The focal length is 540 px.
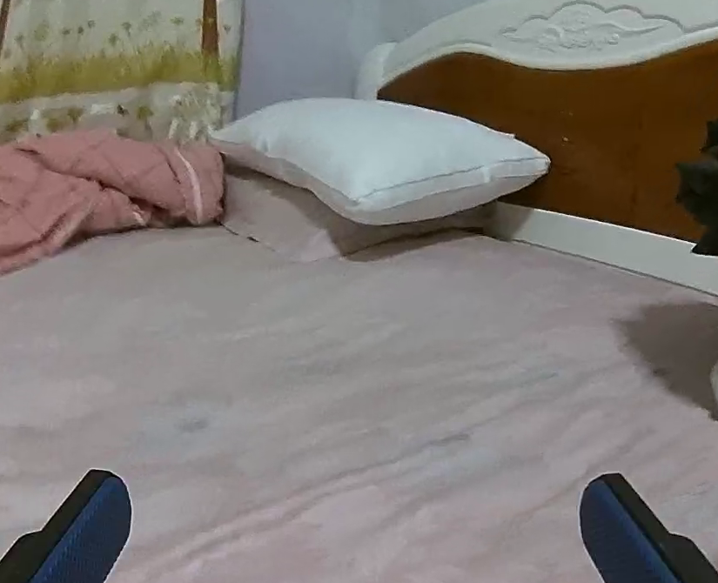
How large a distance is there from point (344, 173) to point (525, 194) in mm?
423

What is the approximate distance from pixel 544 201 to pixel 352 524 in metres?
0.85

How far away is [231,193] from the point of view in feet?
3.81

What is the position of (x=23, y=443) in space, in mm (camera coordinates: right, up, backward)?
(-237, -104, -314)

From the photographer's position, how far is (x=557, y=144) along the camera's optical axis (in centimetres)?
93.6

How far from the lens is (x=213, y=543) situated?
0.23 metres

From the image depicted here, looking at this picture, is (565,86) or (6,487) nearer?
(6,487)

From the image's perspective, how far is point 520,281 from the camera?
71.3 centimetres

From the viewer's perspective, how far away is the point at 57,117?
41.67 inches

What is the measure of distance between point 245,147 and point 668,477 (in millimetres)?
979

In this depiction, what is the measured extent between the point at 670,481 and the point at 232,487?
268 mm

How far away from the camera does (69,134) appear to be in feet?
3.32

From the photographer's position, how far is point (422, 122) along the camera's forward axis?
2.874ft

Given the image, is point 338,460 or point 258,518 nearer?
point 258,518

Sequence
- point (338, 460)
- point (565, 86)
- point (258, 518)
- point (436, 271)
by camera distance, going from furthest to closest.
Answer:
point (565, 86)
point (436, 271)
point (338, 460)
point (258, 518)

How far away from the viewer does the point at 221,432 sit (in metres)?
0.34

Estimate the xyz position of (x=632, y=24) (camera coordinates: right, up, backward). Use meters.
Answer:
(0.473, 0.469, -0.761)

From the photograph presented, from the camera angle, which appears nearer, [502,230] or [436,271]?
[436,271]

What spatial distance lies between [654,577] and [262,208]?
104.9cm

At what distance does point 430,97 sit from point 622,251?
2.042 ft

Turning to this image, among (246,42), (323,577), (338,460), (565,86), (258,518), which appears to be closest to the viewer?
(323,577)

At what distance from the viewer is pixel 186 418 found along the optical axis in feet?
1.19

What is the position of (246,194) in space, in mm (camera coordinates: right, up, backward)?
(-242, 212, -1134)
